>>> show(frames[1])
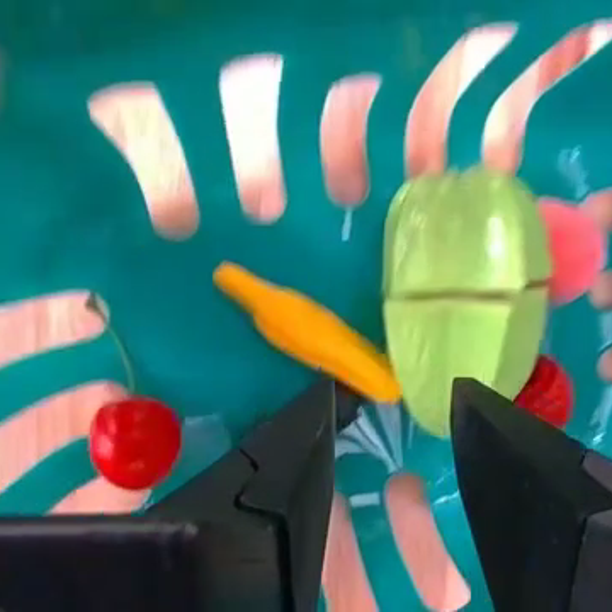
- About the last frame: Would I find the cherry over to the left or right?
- left
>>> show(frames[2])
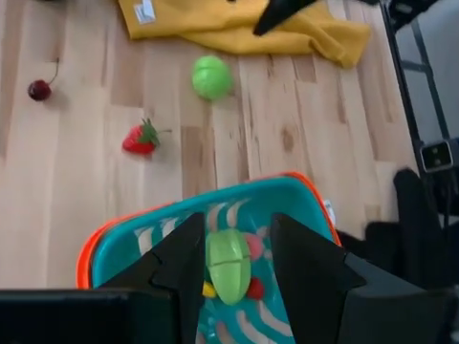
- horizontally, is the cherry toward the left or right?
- left
